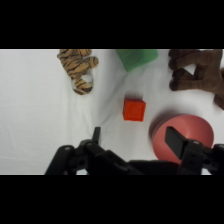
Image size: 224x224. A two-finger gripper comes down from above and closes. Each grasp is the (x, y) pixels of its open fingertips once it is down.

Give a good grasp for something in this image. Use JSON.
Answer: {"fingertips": [[120, 108], [145, 110]]}

